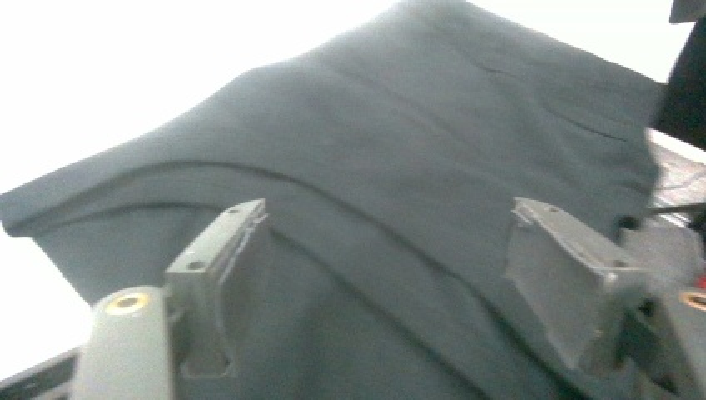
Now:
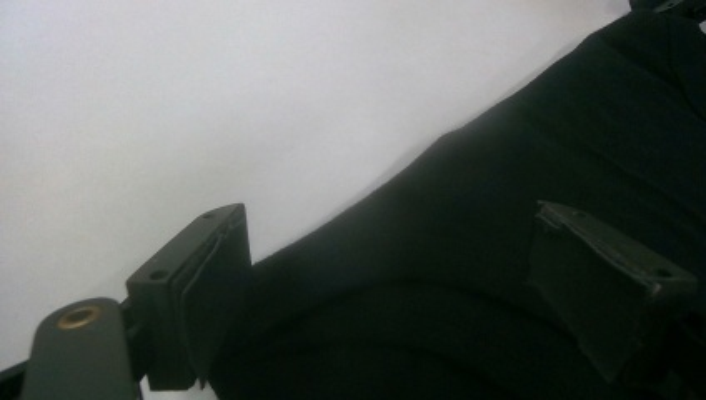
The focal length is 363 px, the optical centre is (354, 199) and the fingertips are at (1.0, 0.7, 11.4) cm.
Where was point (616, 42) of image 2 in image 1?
[415, 12]
